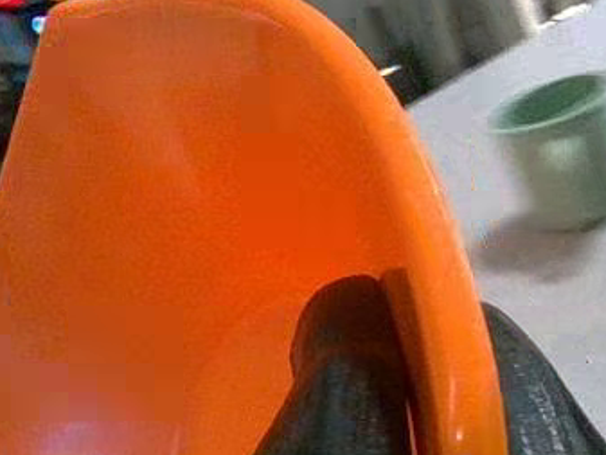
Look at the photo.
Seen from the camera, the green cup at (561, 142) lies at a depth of 0.426 m.
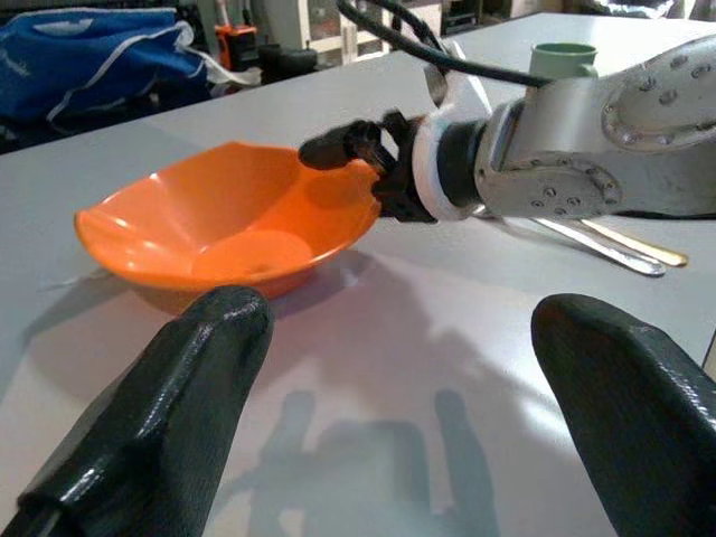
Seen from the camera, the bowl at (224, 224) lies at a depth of 0.353 m.
